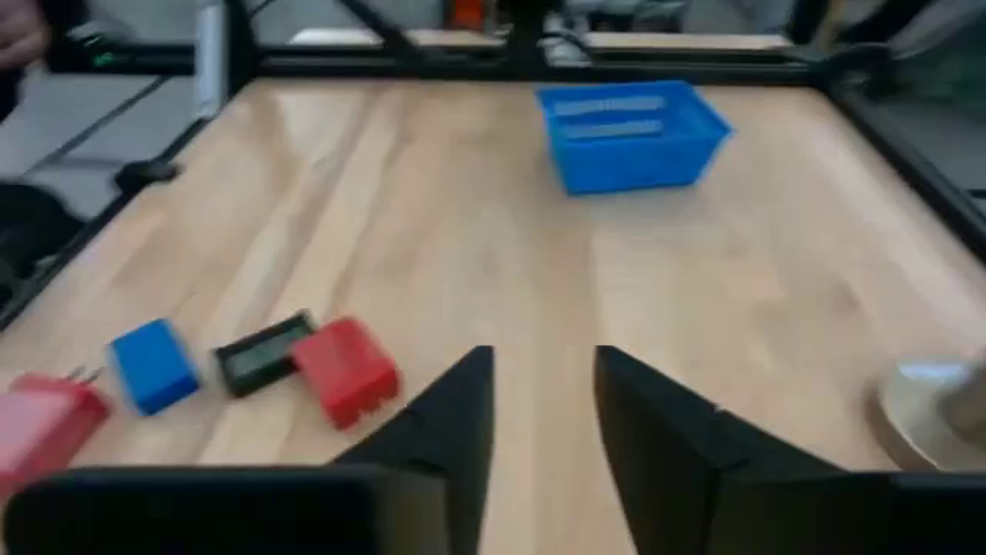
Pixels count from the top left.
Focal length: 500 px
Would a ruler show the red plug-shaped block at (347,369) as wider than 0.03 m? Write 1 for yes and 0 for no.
1
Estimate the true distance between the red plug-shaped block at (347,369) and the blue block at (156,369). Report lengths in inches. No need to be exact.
~5 in
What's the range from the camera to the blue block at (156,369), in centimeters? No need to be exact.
~30 cm
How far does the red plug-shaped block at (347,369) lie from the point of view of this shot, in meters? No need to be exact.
~0.29 m
